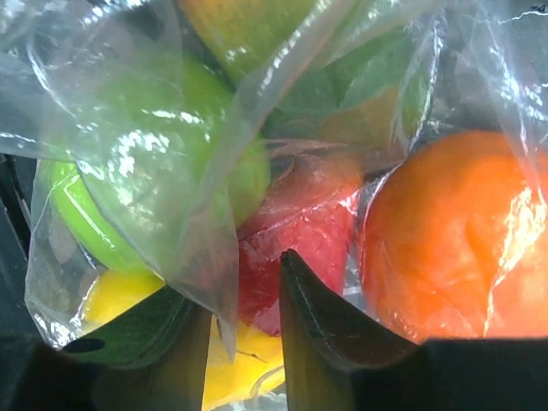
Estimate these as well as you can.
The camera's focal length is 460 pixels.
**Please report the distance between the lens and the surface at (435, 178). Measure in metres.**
0.152 metres.

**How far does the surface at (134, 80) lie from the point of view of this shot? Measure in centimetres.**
10.7 centimetres from the camera.

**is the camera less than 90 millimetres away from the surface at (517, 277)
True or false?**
False

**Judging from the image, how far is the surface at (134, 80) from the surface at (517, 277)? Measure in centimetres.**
My estimate is 12.5 centimetres.

